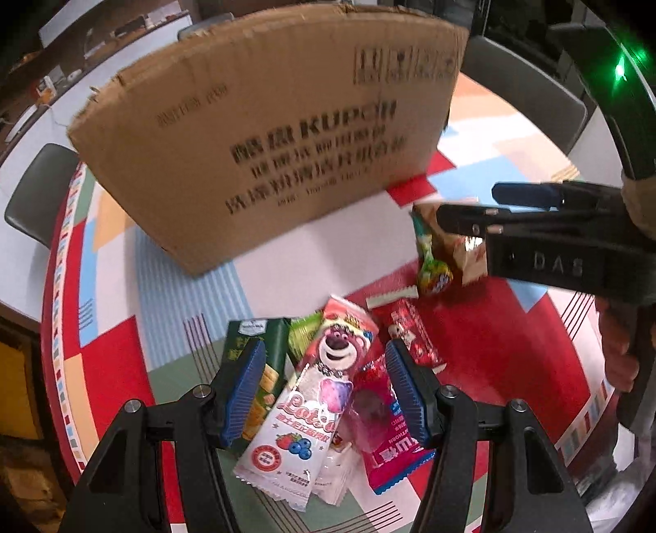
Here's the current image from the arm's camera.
Query: Along the viewing direction, how far away is the spot at (231, 94)? Reply in plain English.
Result: Looks like 8.2 cm.
Query: What is the distance between the camera and the spot at (343, 127)? Reply in plain English.
Result: 12.8 cm from the camera.
Query: Distance between the spot at (231, 94) and the spot at (273, 76) please
Reply in plain English.
Result: Approximately 2.0 cm.
Query: So how far is the spot at (258, 425) from the spot at (343, 127)? Reply in plain English.
Result: Around 17.3 cm, point to point.
Query: Does the spot at (273, 76) appear closer to the camera than the spot at (258, 425) in this picture? Return a boolean.
Result: true
Query: Which is closer to the camera if you compare the spot at (415, 137) and the spot at (327, 418)? Reply in plain English.
Result: That would be the spot at (327, 418).
